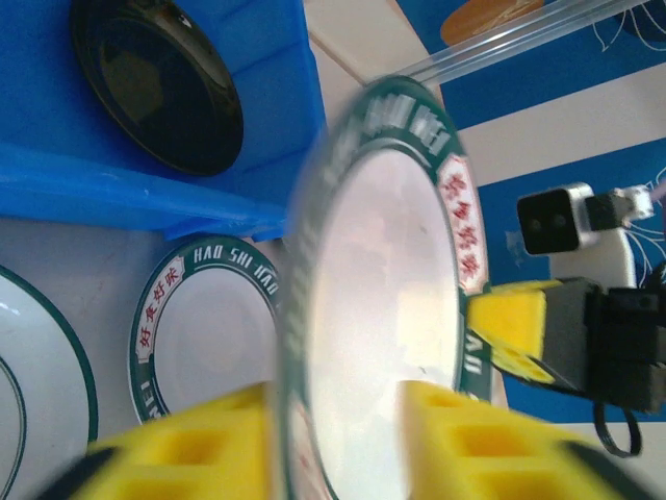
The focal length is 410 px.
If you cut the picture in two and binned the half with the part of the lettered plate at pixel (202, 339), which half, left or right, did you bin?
left
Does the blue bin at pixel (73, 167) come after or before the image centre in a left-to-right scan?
before
